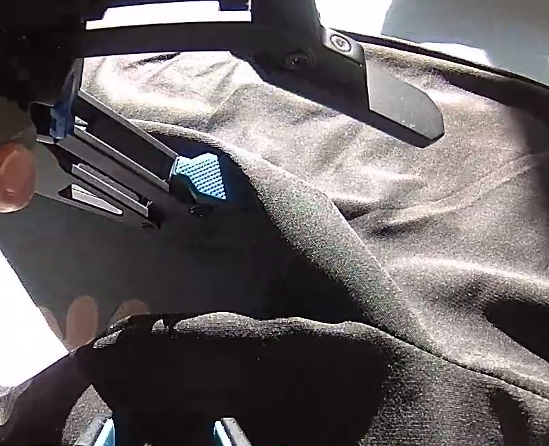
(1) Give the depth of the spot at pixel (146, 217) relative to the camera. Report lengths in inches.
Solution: 7.0 in
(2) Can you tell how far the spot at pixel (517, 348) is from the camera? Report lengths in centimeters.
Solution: 18.6 cm
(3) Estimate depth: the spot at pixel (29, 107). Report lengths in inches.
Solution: 5.0 in
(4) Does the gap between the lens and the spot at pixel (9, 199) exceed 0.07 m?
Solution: yes
